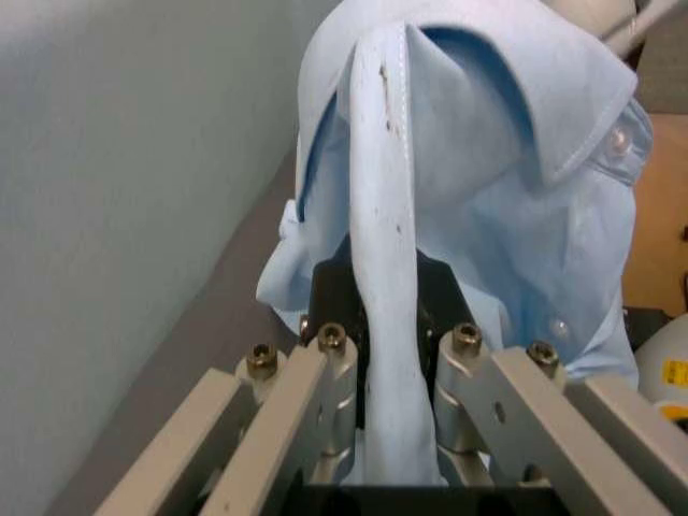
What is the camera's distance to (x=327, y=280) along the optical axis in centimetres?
11.6

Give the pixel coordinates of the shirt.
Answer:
(388, 235)

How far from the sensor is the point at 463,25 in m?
0.124

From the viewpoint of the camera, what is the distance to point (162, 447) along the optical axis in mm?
67

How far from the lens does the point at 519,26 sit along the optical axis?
126 millimetres
